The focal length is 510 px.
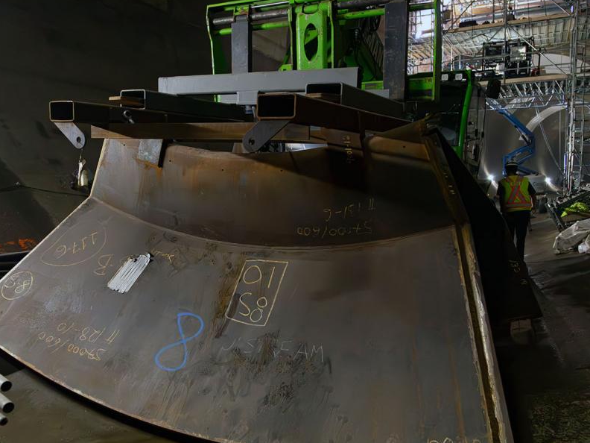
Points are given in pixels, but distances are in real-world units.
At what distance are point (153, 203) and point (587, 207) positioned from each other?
7.62 metres

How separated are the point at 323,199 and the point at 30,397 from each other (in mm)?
1941

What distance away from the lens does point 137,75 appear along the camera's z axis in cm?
776

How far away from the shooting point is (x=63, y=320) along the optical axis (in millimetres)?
2897

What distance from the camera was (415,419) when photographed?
2.08 metres

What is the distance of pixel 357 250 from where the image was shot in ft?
8.80

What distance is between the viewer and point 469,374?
2133mm

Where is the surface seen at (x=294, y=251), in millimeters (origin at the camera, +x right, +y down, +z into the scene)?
(-4, 166, 2799)

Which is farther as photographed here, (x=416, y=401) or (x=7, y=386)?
(x=416, y=401)

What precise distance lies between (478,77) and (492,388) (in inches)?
370

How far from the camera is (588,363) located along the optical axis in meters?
3.21

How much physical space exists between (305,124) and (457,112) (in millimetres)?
3542

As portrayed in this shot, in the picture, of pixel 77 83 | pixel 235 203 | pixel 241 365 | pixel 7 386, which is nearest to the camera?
pixel 7 386

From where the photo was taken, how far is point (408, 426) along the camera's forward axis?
206 centimetres

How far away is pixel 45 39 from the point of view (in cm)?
643

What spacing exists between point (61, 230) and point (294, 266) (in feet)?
5.71

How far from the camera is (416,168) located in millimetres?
2571

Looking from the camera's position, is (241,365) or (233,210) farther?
(233,210)

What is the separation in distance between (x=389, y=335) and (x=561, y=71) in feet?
54.5

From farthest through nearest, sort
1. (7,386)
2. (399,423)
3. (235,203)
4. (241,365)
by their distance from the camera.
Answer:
(235,203) → (241,365) → (399,423) → (7,386)

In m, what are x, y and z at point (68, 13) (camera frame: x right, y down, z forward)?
(-3.06, -2.79, 6.73)

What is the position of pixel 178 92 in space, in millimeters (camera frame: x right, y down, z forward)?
(-821, -903, 3545)
